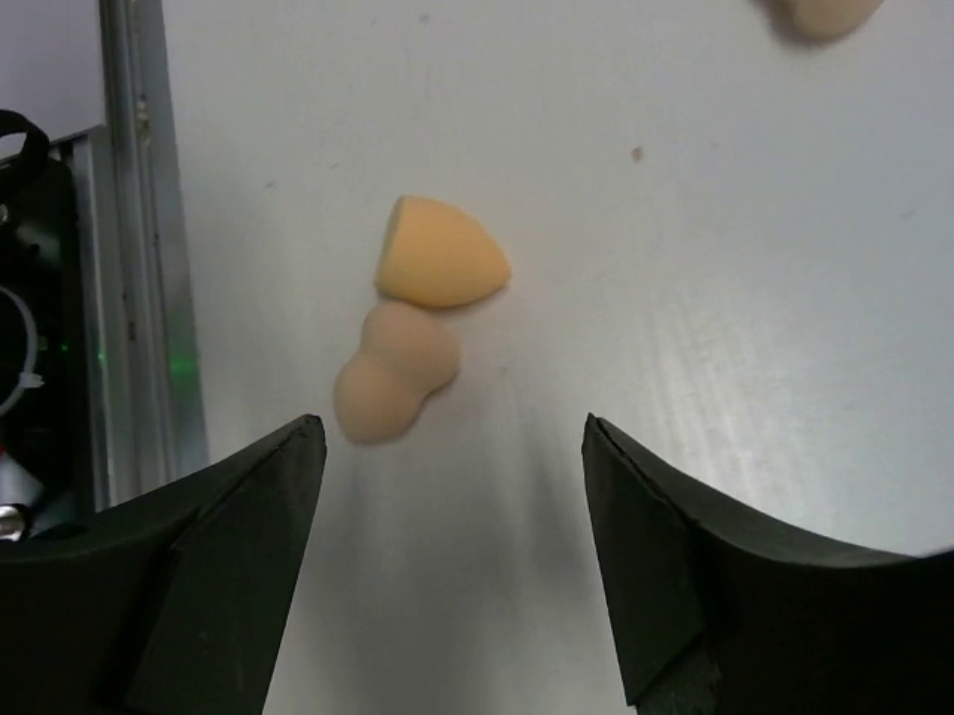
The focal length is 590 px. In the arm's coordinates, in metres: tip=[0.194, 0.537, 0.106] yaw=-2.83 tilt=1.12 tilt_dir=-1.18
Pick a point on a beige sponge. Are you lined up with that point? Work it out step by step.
Beige sponge: at (441, 261)
Spot straight below the gripper: (499, 456)
Error right in the image ≈ -0.017 m
Error up in the image ≈ 0.069 m
Image right, in the arm's axes = (cos(yaw), sin(yaw)) = (cos(-2.83), sin(-2.83)) = (-0.952, -0.307)
Image up, in the arm's axes = (-sin(yaw), cos(yaw)) = (0.307, -0.952)
Move = error right · image right + error up · image up = -0.017 · (-0.952, -0.307) + 0.069 · (0.307, -0.952) = (0.037, -0.060) m
Target = tip + move = (0.194, 0.537) + (0.037, -0.060) = (0.231, 0.477) m
Distance to move = √(0.037² + (-0.060)²) = 0.070 m
Lined up (within 0.02 m)? 0.070 ≥ 0.02, so no
